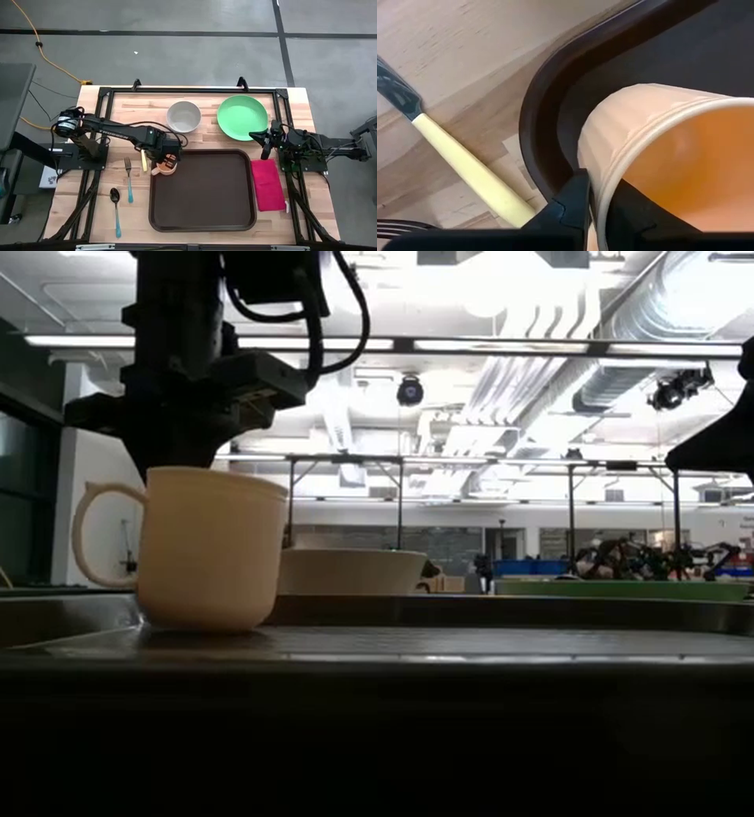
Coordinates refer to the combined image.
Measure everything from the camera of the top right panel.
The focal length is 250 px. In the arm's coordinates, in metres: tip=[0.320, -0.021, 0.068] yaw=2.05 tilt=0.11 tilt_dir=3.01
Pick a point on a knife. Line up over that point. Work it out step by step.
Knife: at (466, 171)
Going straight down, the gripper lands at: (597, 182)
Offset right in the image: about -0.083 m
Offset up in the image: about -0.020 m (measured parallel to the ground, though from here the point appears above the landing spot)
Image right, in the arm's axes = (cos(yaw), sin(yaw)) = (cos(2.05), sin(2.05)) = (-0.461, 0.887)
Image up, in the arm's axes = (-sin(yaw), cos(yaw)) = (-0.887, -0.461)
Move = offset right * image right + offset up * image up = -0.083 * (-0.461, 0.887) + (-0.020) * (-0.887, -0.461) = (0.056, -0.064) m
Goal = tip + move = (0.320, -0.021) + (0.056, -0.064) = (0.376, -0.085) m
Distance to move = sqrt(0.056^2 + (-0.064)^2) = 0.085 m
Lined up to begin with (within 0.02 m)? 0.085 >= 0.02, so no
